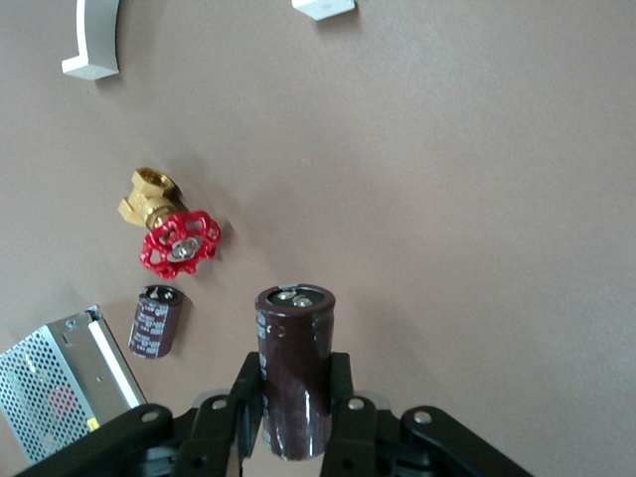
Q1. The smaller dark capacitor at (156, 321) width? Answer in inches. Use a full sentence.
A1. The real width of the smaller dark capacitor at (156, 321) is roughly 1.1 inches.

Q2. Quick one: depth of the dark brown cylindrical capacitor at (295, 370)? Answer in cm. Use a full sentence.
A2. In camera coordinates, the dark brown cylindrical capacitor at (295, 370) has a depth of 13.8 centimeters.

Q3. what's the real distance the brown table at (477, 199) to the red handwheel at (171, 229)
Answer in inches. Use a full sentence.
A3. Measured in 3D, the distance from the brown table at (477, 199) to the red handwheel at (171, 229) is 6.8 inches.

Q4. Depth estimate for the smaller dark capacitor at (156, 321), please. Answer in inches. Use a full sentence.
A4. Measured from the camera, the smaller dark capacitor at (156, 321) is 10.5 inches away.

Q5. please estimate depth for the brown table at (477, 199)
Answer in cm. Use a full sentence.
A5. In this image, the depth of the brown table at (477, 199) is roughly 20.3 centimeters.

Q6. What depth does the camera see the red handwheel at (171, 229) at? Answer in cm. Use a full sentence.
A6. The z-distance from the camera to the red handwheel at (171, 229) is 22.6 centimeters.

